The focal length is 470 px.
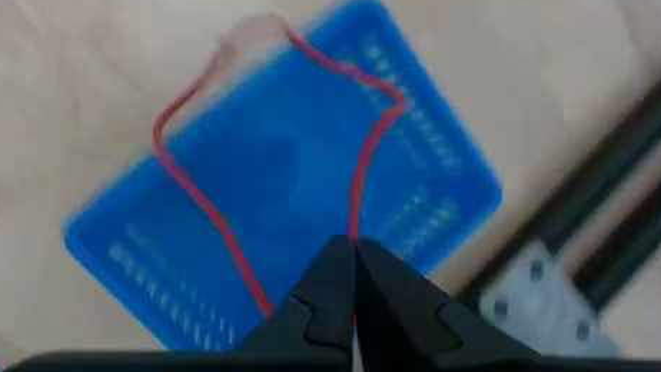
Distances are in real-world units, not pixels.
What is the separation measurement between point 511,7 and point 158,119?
20.7 cm

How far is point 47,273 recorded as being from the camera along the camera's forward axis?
21.6cm

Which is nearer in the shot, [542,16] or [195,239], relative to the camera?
[195,239]

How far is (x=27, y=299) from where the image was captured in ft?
0.704

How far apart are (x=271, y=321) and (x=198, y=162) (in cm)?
17.3

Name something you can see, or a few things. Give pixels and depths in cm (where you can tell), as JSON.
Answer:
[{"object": "thin red rubber band", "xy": [212, 212]}, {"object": "blue basket", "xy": [285, 186], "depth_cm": 24.1}]

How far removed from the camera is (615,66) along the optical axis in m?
0.297

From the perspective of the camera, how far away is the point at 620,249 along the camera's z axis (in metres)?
0.297

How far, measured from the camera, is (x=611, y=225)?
0.994 feet

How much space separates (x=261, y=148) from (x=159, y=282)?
81mm

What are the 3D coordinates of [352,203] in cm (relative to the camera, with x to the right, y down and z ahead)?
(1.2, 1.0, 25.3)

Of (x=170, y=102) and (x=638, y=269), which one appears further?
(x=638, y=269)

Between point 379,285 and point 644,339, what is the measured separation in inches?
13.29

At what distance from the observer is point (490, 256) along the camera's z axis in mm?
286

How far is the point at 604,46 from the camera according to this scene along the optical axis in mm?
292

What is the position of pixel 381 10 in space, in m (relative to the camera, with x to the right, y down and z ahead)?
(0.020, -0.071, 0.185)

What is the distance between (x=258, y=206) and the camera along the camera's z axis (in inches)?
9.39
